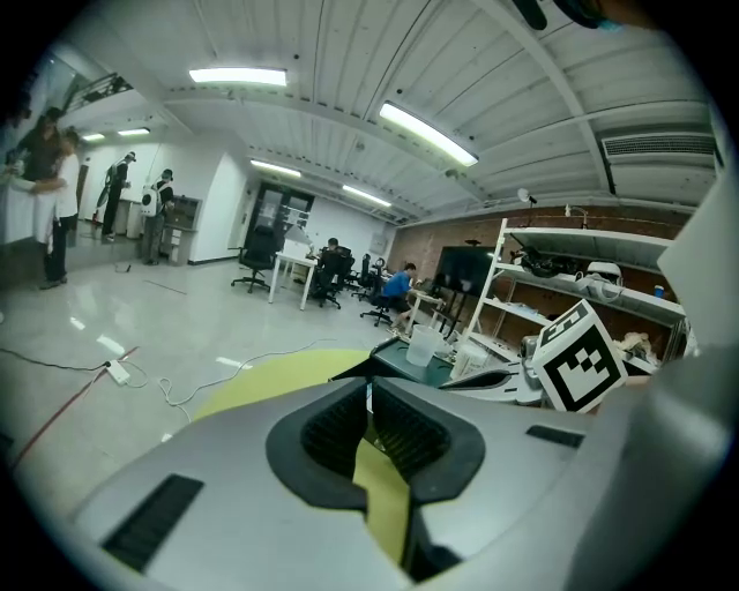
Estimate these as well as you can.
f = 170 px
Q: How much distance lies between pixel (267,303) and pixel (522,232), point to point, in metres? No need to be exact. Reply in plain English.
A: About 3.6 meters apart.
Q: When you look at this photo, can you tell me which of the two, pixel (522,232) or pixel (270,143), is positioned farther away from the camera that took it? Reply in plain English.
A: That's pixel (270,143).
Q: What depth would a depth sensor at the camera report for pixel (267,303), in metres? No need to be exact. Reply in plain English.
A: The depth is 2.5 meters.
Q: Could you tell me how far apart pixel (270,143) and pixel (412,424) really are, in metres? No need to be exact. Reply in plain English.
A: Somewhere around 5.0 meters.
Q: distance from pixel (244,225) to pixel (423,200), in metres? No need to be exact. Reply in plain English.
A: Around 5.4 meters, point to point.
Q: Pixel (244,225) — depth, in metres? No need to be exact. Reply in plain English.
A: Somewhere near 4.7 meters.
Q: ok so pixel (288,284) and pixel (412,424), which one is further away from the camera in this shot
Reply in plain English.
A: Pixel (288,284), it's more distant.
